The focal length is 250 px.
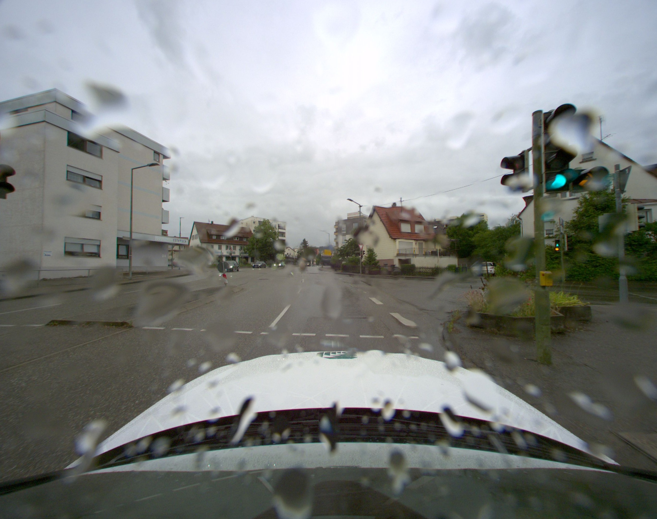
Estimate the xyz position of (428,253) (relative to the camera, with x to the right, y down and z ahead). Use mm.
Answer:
(12612, -581, 32445)

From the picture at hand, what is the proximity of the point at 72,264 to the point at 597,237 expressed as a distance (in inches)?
1535

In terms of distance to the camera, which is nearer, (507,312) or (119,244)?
(507,312)

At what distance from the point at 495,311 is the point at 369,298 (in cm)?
537

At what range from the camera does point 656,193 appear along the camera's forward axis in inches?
648

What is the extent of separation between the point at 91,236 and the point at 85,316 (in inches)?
856

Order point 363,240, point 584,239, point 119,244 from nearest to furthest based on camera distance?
1. point 584,239
2. point 119,244
3. point 363,240

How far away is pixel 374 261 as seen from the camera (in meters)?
29.7

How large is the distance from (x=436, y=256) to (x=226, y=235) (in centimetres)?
6267

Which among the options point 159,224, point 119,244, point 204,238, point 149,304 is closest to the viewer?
point 149,304

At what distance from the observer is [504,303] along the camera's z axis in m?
5.77

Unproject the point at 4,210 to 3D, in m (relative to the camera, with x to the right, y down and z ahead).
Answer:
(-25.92, -3.69, 19.37)

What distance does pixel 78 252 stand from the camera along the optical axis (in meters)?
20.5

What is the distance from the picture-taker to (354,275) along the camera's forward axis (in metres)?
26.4

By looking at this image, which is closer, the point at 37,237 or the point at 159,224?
the point at 37,237

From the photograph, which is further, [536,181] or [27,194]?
[27,194]

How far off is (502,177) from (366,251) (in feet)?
107

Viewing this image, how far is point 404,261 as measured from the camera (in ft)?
96.8

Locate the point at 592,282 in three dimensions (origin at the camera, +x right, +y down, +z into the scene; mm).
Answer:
(17150, 1610, 16255)

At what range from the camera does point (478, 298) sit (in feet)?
18.7

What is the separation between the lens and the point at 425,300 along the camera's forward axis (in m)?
9.47

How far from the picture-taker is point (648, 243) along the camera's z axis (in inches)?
587

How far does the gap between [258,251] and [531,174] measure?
232 ft
